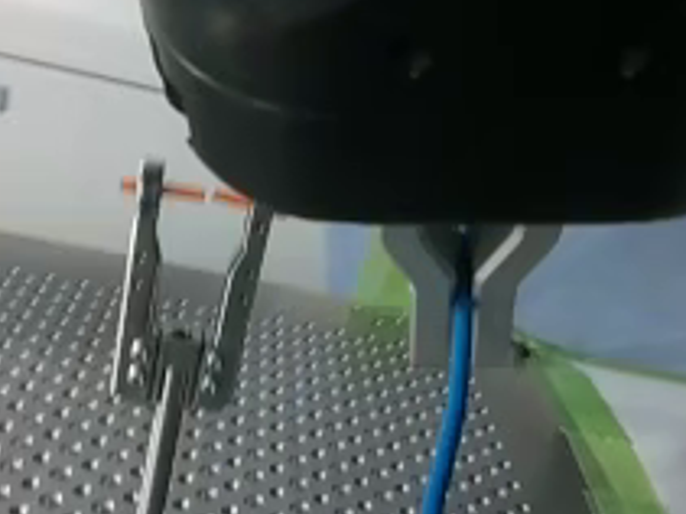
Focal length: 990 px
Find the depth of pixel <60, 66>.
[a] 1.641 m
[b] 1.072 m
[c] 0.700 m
b
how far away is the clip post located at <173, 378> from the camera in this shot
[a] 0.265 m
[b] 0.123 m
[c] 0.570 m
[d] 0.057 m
a
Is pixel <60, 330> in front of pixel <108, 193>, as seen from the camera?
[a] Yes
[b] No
a
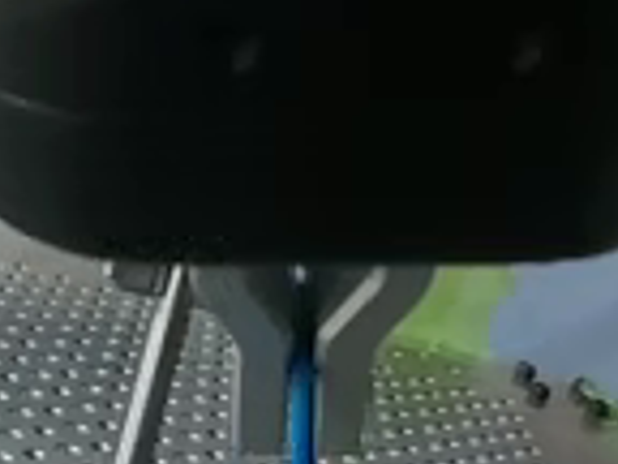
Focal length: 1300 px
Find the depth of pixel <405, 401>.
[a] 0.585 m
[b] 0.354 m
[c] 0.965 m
a
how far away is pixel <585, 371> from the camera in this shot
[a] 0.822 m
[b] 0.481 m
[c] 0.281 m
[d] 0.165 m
a
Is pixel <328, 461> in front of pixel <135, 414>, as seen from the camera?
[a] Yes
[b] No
b
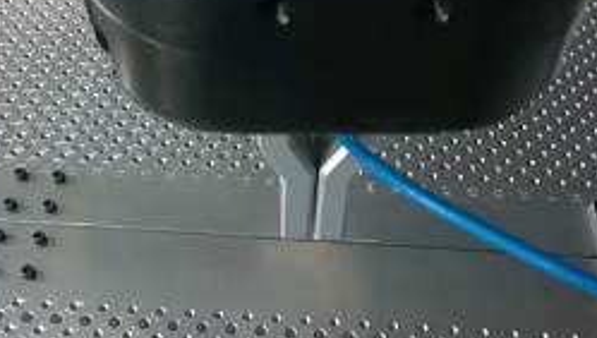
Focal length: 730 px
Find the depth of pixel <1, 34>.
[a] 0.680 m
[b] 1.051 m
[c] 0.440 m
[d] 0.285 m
a
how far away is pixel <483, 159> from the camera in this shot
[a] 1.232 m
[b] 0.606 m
b
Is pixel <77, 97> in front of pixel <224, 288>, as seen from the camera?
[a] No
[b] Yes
a
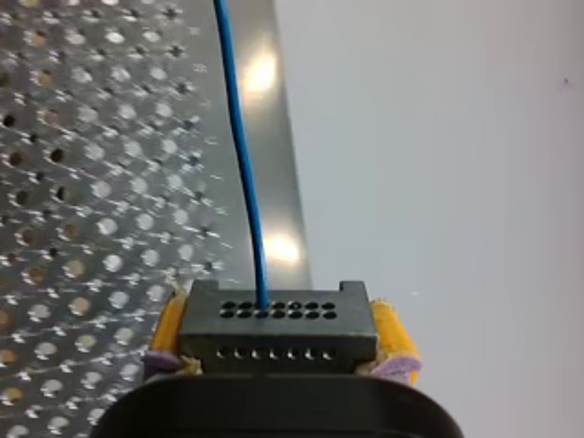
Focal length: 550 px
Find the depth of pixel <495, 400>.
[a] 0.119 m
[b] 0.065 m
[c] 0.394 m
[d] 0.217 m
c
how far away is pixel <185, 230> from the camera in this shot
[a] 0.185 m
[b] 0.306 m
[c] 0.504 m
b
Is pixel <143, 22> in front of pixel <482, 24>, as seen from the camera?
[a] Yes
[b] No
a
